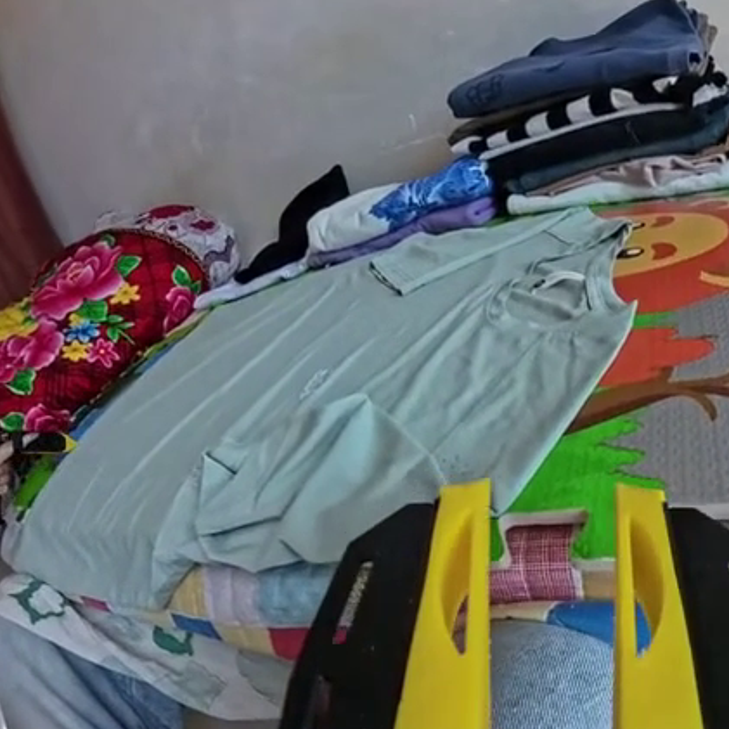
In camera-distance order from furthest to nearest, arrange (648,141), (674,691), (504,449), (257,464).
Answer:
(648,141)
(257,464)
(504,449)
(674,691)

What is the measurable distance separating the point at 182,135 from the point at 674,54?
62.53 inches

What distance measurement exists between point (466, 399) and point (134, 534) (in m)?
0.424

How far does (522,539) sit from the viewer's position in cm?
27.8

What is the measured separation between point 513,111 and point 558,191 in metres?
0.180

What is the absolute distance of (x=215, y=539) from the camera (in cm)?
42.8

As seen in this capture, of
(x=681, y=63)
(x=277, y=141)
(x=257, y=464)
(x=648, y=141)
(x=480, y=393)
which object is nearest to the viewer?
(x=480, y=393)

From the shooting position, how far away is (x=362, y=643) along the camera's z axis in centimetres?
7.3

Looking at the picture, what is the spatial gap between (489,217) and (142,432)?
764 mm

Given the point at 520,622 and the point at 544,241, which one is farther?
the point at 544,241

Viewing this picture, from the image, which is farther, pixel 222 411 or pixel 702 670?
pixel 222 411

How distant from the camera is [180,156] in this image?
1.752 m

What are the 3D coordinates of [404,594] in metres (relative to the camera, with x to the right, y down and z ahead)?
(0.005, 0.040, 0.081)

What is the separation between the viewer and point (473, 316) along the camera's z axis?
54.5cm

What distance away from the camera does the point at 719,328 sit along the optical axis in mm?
330

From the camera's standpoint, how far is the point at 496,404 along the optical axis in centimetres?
38.4

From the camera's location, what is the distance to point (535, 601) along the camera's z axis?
0.260m

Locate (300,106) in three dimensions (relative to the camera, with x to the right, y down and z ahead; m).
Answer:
(-0.242, -0.792, 1.487)

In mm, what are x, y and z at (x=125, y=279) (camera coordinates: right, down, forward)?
(-744, -281, 1499)

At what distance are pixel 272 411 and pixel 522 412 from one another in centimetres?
32.9

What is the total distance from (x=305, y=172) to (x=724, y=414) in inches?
61.01

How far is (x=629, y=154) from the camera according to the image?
0.767 m
